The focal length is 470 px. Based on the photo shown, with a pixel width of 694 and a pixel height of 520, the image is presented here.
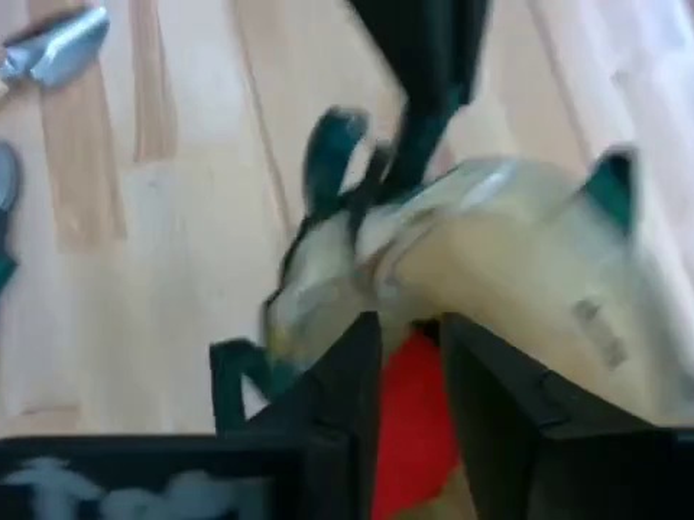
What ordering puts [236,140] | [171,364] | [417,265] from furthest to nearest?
[236,140] → [171,364] → [417,265]

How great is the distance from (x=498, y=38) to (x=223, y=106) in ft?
0.658

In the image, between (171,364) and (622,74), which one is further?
(622,74)

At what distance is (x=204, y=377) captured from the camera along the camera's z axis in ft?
0.962

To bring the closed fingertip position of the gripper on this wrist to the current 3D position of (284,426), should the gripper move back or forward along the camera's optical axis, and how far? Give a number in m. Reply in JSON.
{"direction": "back", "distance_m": 0.048}

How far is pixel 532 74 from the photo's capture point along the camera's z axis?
327 mm

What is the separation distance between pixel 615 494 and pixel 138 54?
37.3 centimetres

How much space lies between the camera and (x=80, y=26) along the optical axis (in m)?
0.331

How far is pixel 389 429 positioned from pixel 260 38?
0.273 m

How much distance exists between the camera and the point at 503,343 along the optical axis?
8.6cm

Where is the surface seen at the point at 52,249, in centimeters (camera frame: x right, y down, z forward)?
(-18.6, -0.7, 30.9)

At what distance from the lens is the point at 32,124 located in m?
0.324

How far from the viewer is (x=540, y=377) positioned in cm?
7.1

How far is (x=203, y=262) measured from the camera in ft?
1.003

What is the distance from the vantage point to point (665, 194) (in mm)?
310

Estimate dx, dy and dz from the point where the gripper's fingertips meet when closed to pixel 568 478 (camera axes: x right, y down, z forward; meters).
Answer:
(0.008, 0.006, -0.058)

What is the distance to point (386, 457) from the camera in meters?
0.220

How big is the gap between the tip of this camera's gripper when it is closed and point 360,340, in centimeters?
2.5

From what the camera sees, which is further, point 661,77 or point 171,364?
point 661,77

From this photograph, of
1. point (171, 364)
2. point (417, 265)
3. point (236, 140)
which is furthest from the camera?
point (236, 140)

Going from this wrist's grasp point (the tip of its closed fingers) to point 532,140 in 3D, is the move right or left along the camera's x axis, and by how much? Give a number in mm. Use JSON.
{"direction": "right", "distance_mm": 111}

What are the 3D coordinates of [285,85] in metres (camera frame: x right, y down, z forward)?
(-0.042, -0.120, 0.327)

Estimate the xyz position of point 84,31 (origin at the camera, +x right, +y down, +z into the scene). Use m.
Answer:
(-0.180, -0.157, 0.331)

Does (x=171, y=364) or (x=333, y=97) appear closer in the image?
(x=171, y=364)

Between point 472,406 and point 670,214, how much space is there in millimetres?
305

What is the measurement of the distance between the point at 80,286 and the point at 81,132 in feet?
0.341
